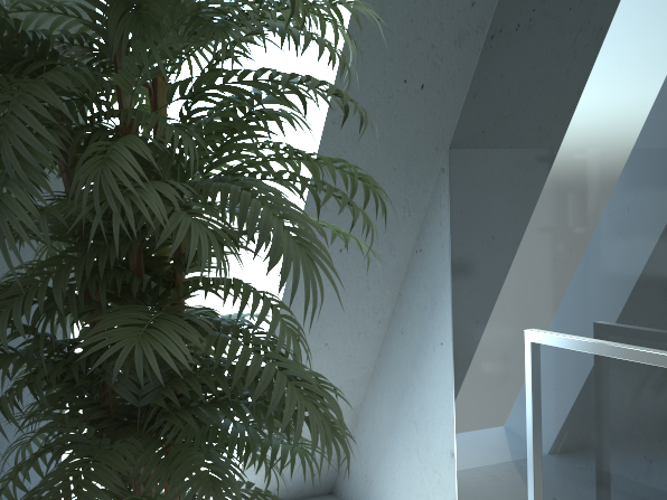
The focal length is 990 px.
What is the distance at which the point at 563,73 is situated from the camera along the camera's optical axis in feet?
8.40

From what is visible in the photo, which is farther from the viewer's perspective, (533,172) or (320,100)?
(320,100)

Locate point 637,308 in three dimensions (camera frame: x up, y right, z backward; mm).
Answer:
(-139, 730, -2338)

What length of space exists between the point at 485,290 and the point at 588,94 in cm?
73

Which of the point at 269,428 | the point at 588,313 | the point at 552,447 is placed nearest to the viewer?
the point at 269,428

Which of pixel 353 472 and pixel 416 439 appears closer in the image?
pixel 416 439

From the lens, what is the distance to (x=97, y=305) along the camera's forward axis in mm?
1868

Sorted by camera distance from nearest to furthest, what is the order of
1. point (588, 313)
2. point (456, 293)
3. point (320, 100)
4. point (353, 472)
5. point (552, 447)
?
1. point (588, 313)
2. point (552, 447)
3. point (320, 100)
4. point (456, 293)
5. point (353, 472)

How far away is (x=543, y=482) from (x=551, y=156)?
91 cm

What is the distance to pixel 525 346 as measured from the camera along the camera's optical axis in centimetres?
255

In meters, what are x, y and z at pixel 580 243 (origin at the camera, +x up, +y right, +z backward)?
(0.02, 0.64, -2.53)

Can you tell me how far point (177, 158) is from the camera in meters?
1.84

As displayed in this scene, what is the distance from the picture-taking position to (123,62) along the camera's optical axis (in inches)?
68.1

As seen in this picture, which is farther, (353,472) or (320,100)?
(353,472)

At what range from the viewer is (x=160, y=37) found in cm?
165

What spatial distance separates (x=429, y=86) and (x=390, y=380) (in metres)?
1.15

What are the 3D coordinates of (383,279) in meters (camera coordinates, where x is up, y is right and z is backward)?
(-0.10, 0.17, -3.39)

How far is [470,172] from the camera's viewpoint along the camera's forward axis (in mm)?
2997

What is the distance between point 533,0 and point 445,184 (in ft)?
2.24

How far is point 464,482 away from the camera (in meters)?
3.12

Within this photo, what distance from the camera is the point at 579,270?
8.32 ft

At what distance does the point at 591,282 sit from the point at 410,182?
32.9 inches

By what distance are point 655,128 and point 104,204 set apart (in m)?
1.35
